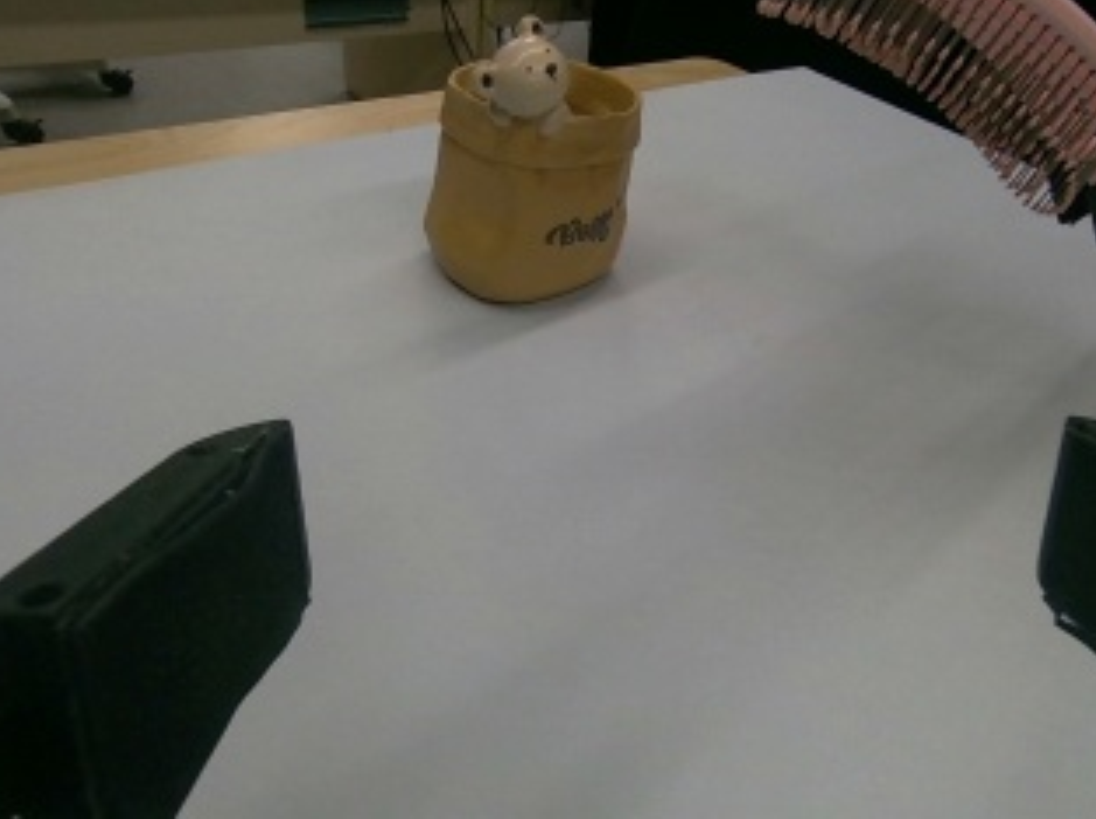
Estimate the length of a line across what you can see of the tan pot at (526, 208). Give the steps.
True size ~ 7.3 cm
Edges: (440, 167), (623, 196)
Size in pixels = sqrt((623 - 440)**2 + (196 - 167)**2) = 185 px
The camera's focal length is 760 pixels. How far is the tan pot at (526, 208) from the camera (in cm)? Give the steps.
Depth = focal length * true size / size in pixels = 760 * 7.3 / 185 = 30.0 cm
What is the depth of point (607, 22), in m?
1.493
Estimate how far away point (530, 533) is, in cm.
22.6
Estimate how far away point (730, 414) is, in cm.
28.2
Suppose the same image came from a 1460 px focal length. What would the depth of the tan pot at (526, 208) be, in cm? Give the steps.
Depth = focal length * true size / size in pixels = 1460 * 7.3 / 185 = 57.6 cm
